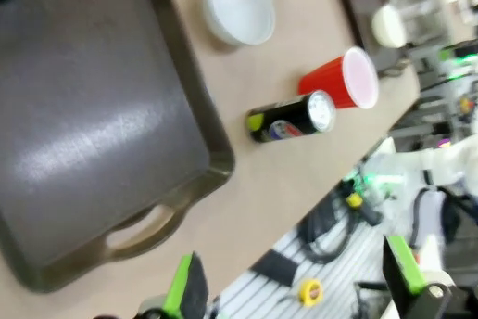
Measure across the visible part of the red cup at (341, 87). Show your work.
Physical size ≈ 8.6 cm
Edge pixels: (327, 63), (353, 107)
Size in the image = sqrt((353 - 327)^2 + (107 - 63)^2) = 51 px
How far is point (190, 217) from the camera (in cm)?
39.7
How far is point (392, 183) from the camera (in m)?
1.12
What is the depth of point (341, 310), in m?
0.89
